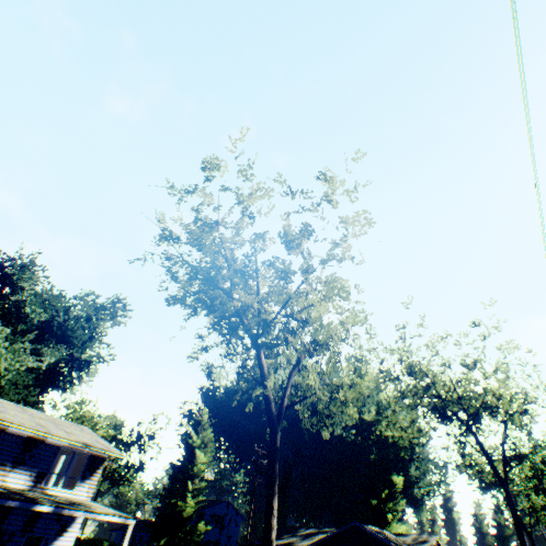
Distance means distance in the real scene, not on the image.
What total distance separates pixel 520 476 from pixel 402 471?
2225cm

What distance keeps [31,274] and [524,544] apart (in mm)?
58013

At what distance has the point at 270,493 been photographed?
57.4 feet

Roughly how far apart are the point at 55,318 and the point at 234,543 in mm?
52304

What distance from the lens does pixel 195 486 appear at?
162ft

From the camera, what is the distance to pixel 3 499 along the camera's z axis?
18569 millimetres

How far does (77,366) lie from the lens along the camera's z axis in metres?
41.6

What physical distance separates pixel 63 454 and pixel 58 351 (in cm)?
1369

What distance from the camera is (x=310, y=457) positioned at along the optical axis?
66492 millimetres

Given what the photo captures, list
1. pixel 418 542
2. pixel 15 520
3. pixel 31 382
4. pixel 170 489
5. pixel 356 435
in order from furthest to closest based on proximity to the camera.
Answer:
pixel 356 435 > pixel 170 489 > pixel 418 542 > pixel 31 382 > pixel 15 520

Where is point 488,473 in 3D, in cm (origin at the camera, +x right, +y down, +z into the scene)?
(3180, 2901, 5090)

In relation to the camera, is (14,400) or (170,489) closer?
(14,400)

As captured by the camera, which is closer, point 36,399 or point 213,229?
point 213,229

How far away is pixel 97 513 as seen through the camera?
21759 mm

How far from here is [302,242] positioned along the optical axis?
2009 centimetres

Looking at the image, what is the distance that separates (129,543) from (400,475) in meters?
46.9

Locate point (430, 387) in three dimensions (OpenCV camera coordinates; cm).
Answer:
(1922, 1364, 4183)

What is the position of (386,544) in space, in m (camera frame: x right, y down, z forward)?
(11.35, 26.23, 35.42)

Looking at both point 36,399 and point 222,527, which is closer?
point 36,399

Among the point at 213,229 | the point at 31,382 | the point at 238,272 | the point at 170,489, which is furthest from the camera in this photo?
the point at 170,489

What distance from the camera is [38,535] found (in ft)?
78.1

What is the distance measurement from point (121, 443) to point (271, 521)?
176ft

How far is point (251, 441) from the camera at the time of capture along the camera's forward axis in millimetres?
65829
